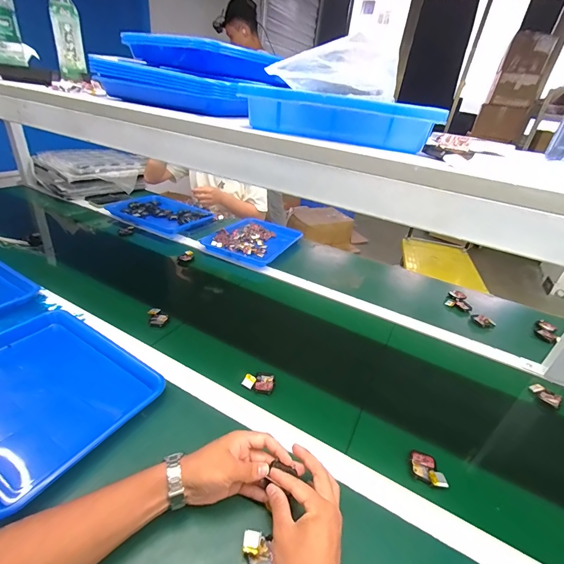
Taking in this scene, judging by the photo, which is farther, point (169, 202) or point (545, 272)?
point (545, 272)

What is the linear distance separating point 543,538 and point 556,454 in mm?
1304

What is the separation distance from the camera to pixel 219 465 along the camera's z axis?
379mm

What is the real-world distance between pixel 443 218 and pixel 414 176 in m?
0.047

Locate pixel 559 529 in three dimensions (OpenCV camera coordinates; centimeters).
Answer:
(35.3, 31.5, 40.5)

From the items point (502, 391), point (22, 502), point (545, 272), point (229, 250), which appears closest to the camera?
point (22, 502)

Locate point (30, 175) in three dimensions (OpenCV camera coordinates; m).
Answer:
(-1.022, -0.433, 1.294)

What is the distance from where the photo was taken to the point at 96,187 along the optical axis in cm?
126.2

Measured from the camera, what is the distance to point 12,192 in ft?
4.215

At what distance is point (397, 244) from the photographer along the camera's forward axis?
8.199 feet

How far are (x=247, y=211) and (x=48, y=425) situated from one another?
1024mm

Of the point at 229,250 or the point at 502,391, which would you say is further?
the point at 229,250

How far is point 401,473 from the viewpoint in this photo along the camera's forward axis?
1.512 ft

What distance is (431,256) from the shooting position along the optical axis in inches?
89.70

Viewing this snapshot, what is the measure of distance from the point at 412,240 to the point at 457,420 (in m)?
1.878

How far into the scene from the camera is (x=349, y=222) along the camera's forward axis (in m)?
2.652

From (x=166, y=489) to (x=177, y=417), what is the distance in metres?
0.146

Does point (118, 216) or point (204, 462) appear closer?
point (204, 462)

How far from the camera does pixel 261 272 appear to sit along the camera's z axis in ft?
2.970

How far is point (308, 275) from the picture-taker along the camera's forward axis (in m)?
0.962

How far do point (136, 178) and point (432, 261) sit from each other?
6.365ft

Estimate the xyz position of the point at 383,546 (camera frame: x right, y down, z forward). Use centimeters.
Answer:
(12.7, 33.0, 39.7)

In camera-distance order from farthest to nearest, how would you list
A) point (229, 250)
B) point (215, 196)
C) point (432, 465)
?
point (215, 196)
point (229, 250)
point (432, 465)
